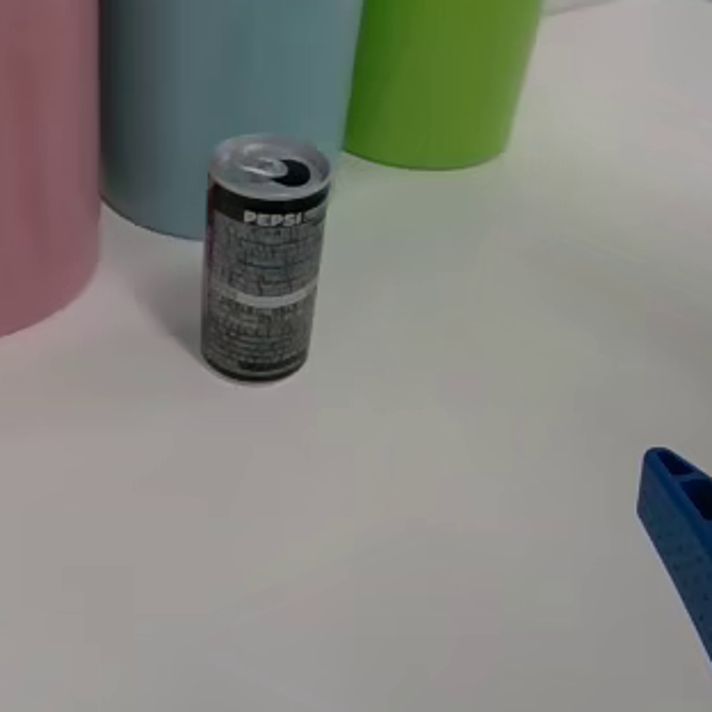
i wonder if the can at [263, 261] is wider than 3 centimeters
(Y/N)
Y

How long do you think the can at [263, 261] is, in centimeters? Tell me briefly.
Maybe 11 centimeters.

